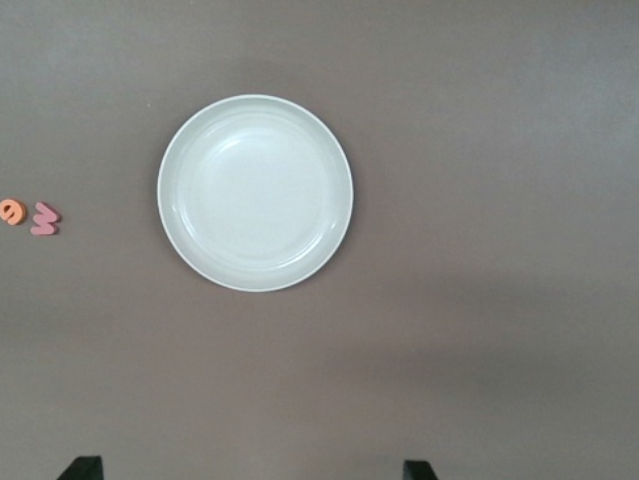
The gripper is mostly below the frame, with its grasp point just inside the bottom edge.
> How far in front of the end effector tip, along its axis, is the beige plate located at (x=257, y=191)? Give it in mm.
About 386 millimeters, forward only.
> Could you tell me the side and height adjustment to line the gripper up with the beige plate? Give it in mm.
The offset is 21 millimeters to the left and 115 millimeters up.
